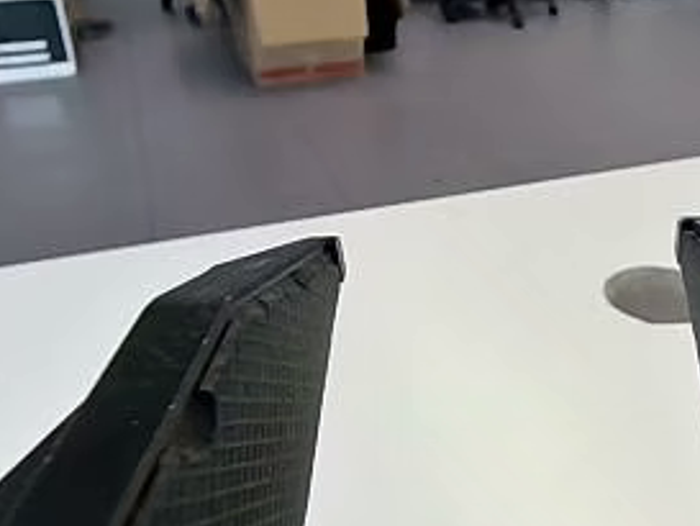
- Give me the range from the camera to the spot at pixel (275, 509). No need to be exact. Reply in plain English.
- The spot at pixel (275, 509) has a depth from the camera of 81 mm.
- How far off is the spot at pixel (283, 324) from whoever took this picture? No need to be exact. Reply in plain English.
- Measured from the camera, the spot at pixel (283, 324) is 84 mm away.
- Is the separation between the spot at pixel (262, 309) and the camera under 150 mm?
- yes
